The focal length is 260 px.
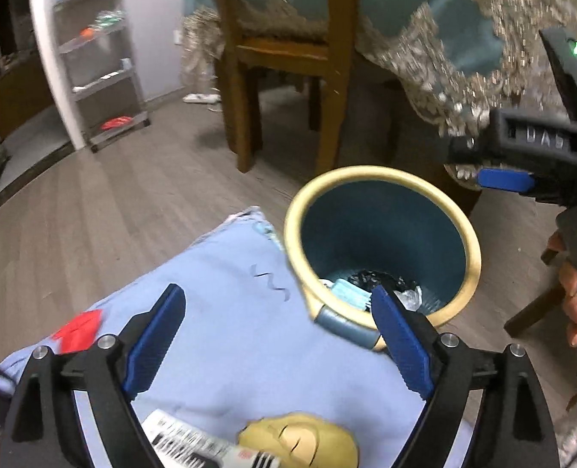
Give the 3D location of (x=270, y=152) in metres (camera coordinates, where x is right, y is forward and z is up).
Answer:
(-0.064, 0.895, 0.286)

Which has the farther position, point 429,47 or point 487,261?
point 487,261

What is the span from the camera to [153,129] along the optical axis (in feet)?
3.523

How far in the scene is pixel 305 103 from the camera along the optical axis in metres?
1.183

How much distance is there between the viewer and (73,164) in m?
0.935

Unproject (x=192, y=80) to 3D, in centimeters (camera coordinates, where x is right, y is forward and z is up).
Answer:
(-29.9, 68.4, 47.7)

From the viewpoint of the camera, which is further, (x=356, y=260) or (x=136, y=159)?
(x=136, y=159)

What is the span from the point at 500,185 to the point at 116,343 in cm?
27.6

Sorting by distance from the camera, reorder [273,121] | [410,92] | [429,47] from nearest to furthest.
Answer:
[429,47] < [410,92] < [273,121]

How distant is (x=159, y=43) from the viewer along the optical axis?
3.337 feet

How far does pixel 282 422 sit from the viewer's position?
198mm

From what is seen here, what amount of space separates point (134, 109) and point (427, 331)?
1.484 m

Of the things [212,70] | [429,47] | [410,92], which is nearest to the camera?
[429,47]

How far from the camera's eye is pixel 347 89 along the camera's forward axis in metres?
0.423

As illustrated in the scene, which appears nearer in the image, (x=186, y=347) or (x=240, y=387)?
(x=240, y=387)

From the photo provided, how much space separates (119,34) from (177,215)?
1.052 meters

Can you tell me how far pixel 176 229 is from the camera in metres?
0.665

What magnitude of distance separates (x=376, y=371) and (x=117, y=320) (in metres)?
0.290

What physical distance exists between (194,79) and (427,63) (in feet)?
2.177

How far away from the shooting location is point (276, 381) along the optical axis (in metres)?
0.224

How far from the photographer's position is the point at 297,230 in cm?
31.2

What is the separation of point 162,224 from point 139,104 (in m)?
0.893

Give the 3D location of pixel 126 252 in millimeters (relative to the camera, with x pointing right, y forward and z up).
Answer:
(-433, 613, -54)
